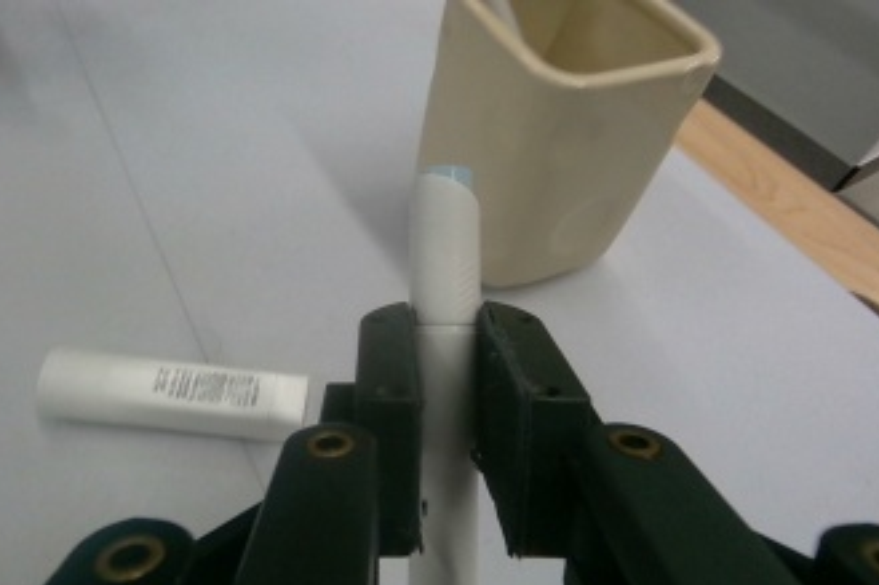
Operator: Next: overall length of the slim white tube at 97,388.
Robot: 8.8 cm
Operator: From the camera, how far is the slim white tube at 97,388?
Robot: 19.2 cm
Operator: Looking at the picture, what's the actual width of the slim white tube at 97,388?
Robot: 2.2 cm
